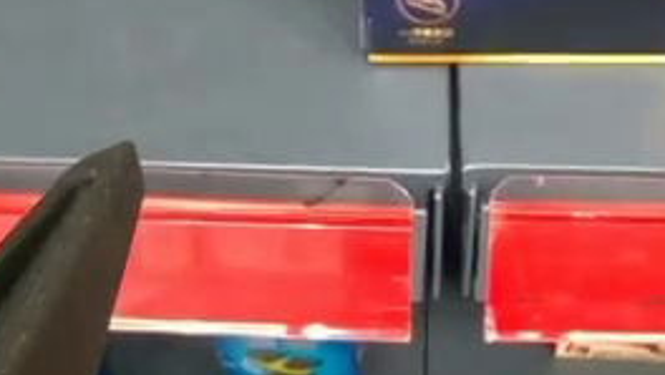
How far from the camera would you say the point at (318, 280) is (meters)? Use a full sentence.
Relative to the camera, the point at (318, 280) sits at a depth of 0.228m.
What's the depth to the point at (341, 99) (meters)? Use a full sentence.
As far as I can tell, the point at (341, 99) is 0.238m from the camera.
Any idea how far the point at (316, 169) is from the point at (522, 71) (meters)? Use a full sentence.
Taking depth into account, the point at (316, 169) and the point at (522, 71) are 0.067m apart.
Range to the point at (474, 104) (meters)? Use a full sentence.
The distance from the camera to the point at (474, 104) is 0.228m.
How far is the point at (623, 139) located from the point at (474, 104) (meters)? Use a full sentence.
Going straight from the point at (623, 139) to the point at (474, 104) covers 0.042m.
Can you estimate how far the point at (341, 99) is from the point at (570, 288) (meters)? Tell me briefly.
Straight-line distance, the point at (570, 288) to the point at (341, 99): 0.083m.
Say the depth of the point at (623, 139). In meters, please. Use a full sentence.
The distance from the camera to the point at (623, 139) is 0.214m.
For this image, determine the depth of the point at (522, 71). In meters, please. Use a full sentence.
The image puts the point at (522, 71) at a depth of 0.234m.
